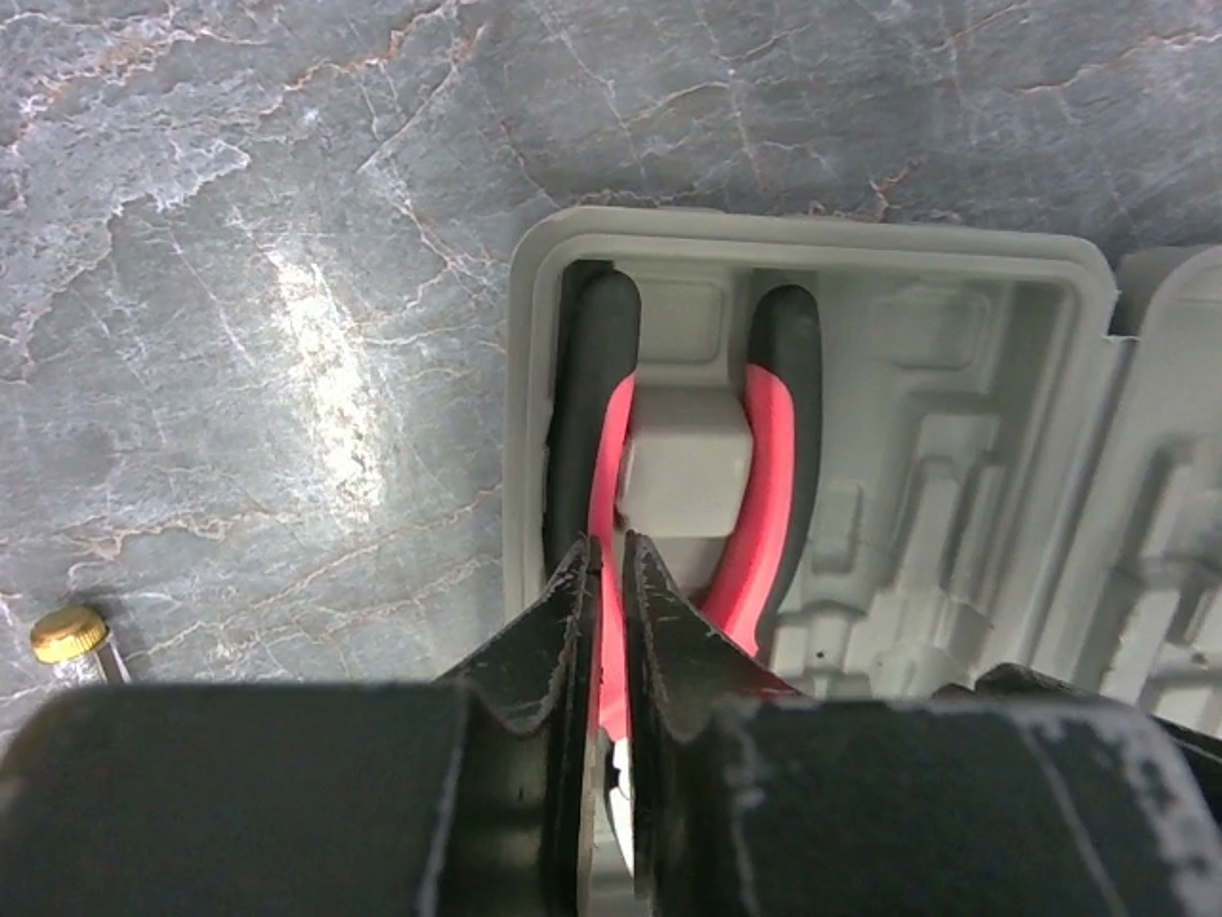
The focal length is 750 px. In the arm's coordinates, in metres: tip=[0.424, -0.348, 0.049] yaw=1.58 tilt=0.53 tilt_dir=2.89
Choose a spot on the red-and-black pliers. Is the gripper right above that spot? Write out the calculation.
Red-and-black pliers: at (596, 377)
Going straight down, the gripper lands at: (593, 499)
Error right in the picture ≈ -0.002 m
Error up in the picture ≈ 0.036 m
Picture right, in the arm's axes = (cos(yaw), sin(yaw)) = (cos(1.58), sin(1.58)) = (-0.009, 1.000)
Picture up, in the arm's axes = (-sin(yaw), cos(yaw)) = (-1.000, -0.009)
Move = error right × picture right + error up × picture up = -0.002 × (-0.009, 1.000) + 0.036 × (-1.000, -0.009) = (-0.036, -0.002) m
New position = tip + move = (0.424, -0.348) + (-0.036, -0.002) = (0.388, -0.350) m
Length of the move = √((-0.036)² + (-0.002)²) = 0.036 m
Lined up (within 0.02 m)? 0.036 ≥ 0.02, so no
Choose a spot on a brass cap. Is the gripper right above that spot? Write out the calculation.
Brass cap: at (69, 631)
Going straight down, the gripper lands at: (593, 499)
Error right in the picture ≈ -0.116 m
Error up in the picture ≈ -0.021 m
Picture right, in the arm's axes = (cos(yaw), sin(yaw)) = (cos(1.58), sin(1.58)) = (-0.009, 1.000)
Picture up, in the arm's axes = (-sin(yaw), cos(yaw)) = (-1.000, -0.009)
Move = error right × picture right + error up × picture up = -0.116 × (-0.009, 1.000) + (-0.021) × (-1.000, -0.009) = (0.022, -0.116) m
New position = tip + move = (0.424, -0.348) + (0.022, -0.116) = (0.446, -0.464) m
Length of the move = √(0.022² + (-0.116)²) = 0.118 m
Lined up (within 0.02 m)? 0.118 ≥ 0.02, so no
